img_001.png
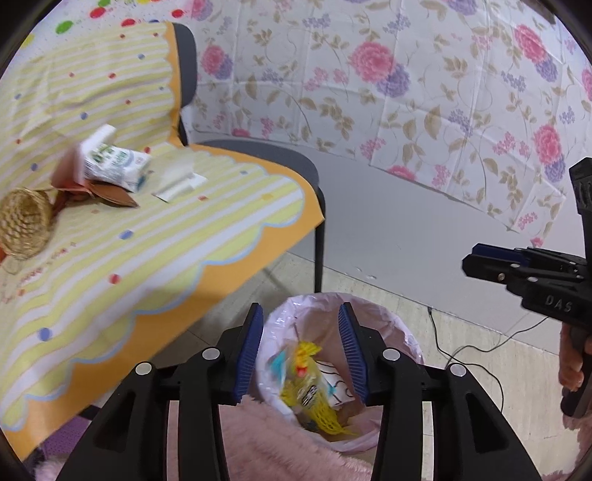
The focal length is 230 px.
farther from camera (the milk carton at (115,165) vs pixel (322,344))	pixel (322,344)
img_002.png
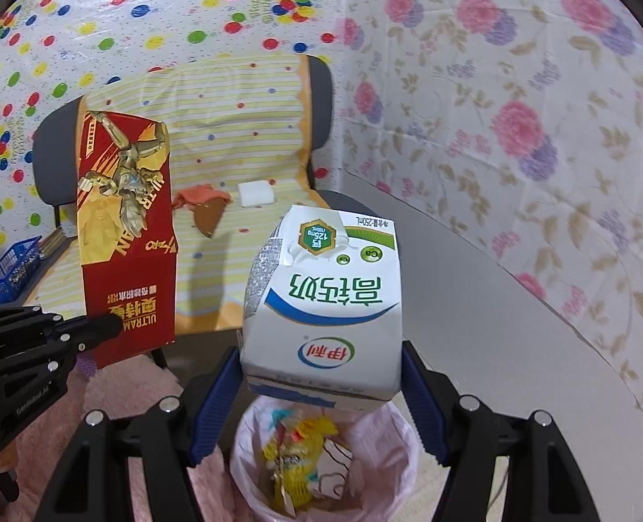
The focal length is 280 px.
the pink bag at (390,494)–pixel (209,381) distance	364 millimetres
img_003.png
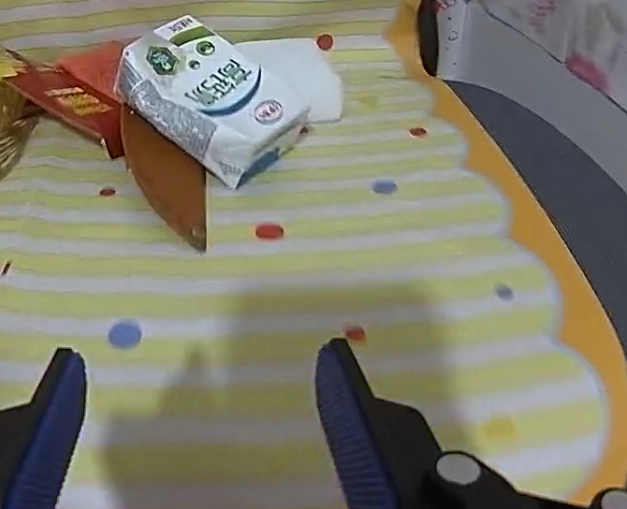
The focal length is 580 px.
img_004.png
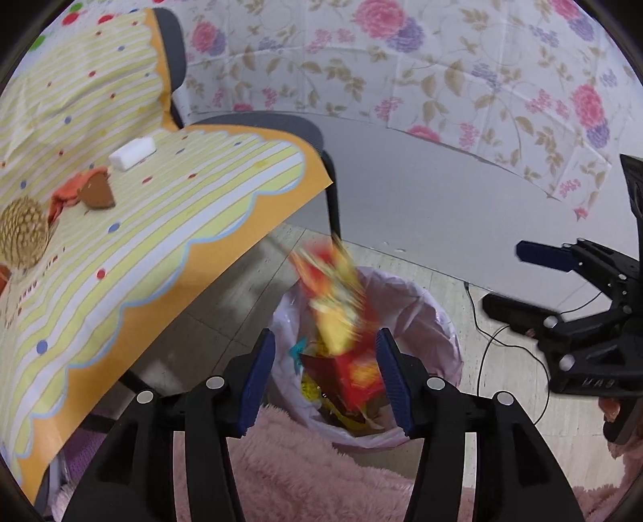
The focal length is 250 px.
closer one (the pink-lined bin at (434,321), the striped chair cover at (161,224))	the striped chair cover
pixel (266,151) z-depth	247 millimetres
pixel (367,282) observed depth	392 millimetres
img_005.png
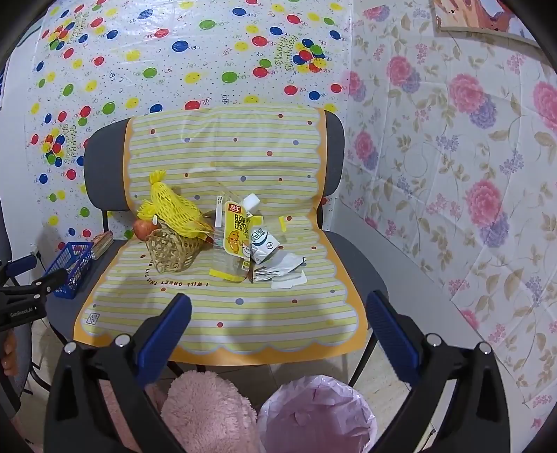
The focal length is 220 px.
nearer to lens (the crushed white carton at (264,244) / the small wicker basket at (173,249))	the small wicker basket
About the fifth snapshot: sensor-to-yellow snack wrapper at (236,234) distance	400 millimetres
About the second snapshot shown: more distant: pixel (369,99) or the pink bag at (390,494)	pixel (369,99)
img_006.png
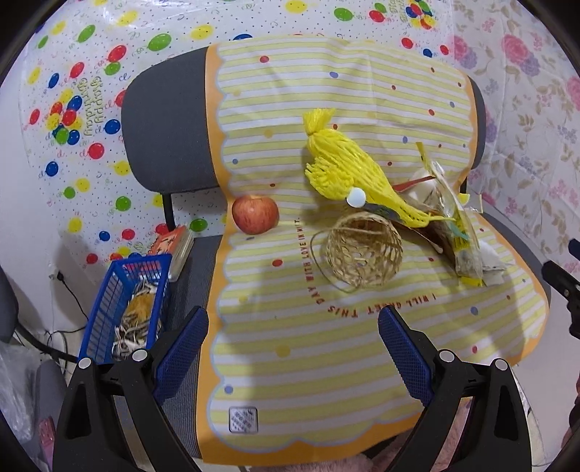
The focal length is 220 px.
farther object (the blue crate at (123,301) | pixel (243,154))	pixel (243,154)
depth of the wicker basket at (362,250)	311 millimetres
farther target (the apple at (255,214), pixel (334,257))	the apple at (255,214)
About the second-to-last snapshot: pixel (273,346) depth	309 millimetres
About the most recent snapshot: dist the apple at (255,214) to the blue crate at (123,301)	254 millimetres
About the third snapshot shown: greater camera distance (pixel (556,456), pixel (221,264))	pixel (221,264)
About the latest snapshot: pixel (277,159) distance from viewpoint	356 millimetres
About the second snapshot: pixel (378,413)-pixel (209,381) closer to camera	pixel (209,381)
